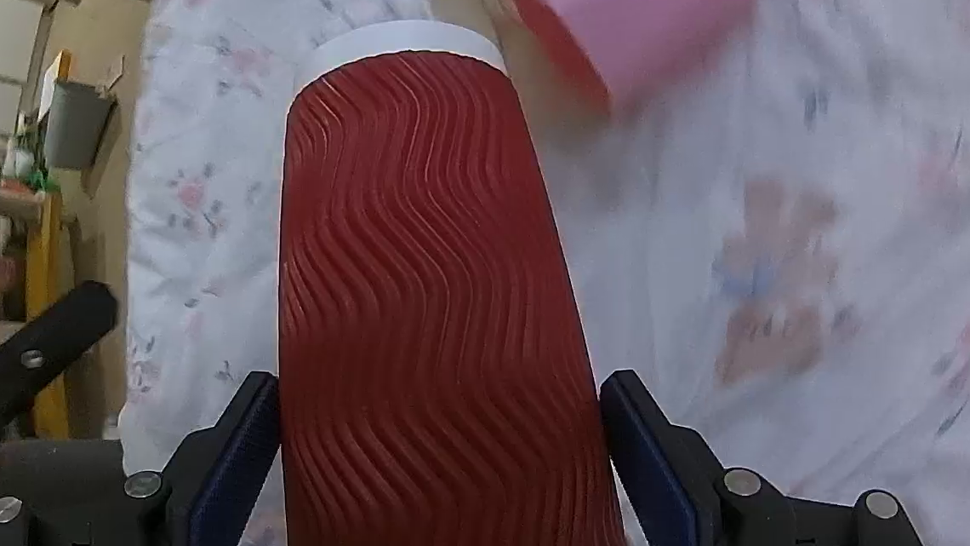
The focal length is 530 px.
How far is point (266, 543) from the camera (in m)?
0.24
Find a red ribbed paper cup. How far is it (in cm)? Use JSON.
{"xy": [438, 349], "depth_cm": 8.7}
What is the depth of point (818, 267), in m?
0.15
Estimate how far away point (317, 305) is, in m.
0.10
